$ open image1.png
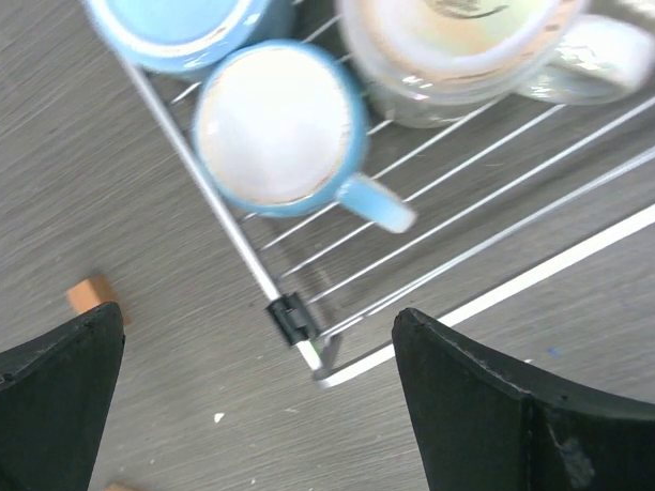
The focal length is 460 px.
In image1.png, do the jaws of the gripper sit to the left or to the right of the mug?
left
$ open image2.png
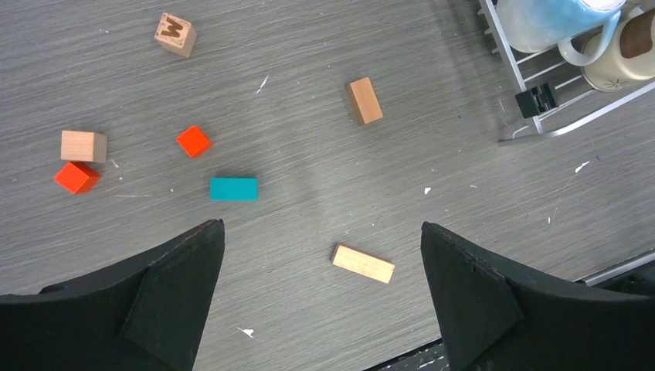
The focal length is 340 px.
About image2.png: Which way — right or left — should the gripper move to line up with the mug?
right
